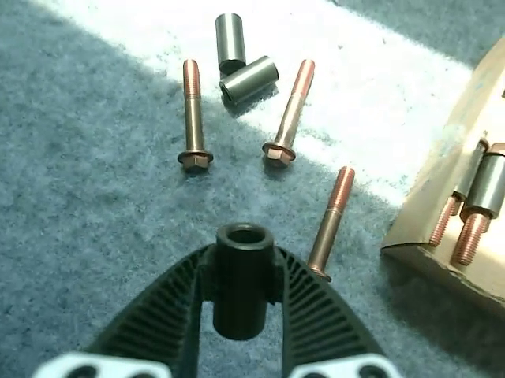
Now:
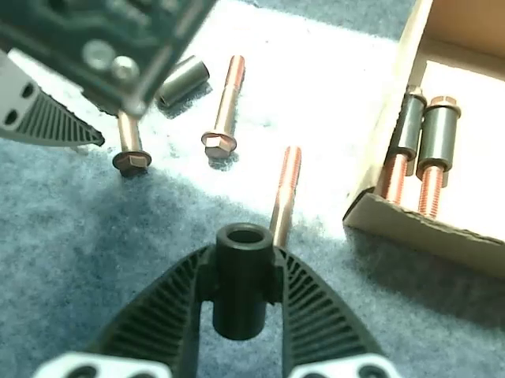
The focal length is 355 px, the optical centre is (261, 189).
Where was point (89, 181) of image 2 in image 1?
[152, 169]
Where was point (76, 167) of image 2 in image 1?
[141, 152]
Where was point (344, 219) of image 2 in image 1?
[383, 248]
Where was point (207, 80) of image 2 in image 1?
[275, 82]
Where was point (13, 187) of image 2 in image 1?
[82, 164]
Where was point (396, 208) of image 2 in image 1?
[442, 267]
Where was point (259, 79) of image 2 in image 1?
[325, 89]
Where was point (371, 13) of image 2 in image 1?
[451, 31]
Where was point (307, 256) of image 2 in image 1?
[343, 276]
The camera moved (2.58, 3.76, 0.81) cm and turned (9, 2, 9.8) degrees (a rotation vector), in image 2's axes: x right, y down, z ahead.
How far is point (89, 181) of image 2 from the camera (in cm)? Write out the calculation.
In image 1: (152, 169)
Lens distortion: small
Corrected for the turn = (152, 169) rotated by (-9, -2, -9.8) degrees = (140, 245)
Shift in y = 245 - 181 = 64 px
Pixels from centre = 245 - 189 = 56 px
Depth = (focal length * move down - pixels from centre * move ahead) / shift = (355 * 3.76 - 56 * 0.81) / 64 = (1334.8 - 45.36) / 64 = 1289.44 / 64 = 20.1 cm
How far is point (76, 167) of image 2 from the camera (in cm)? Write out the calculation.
In image 1: (141, 152)
Lens distortion: small
Corrected for the turn = (141, 152) rotated by (-9, -2, -9.8) degrees = (127, 230)
Shift in y = 230 - 167 = 63 px
Pixels from centre = 230 - 189 = 41 px
Depth = (focal length * move down - pixels from centre * move ahead) / shift = (355 * 3.76 - 41 * 0.81) / 63 = (1334.8 - 33.21) / 63 = 1301.59 / 63 = 20.7 cm
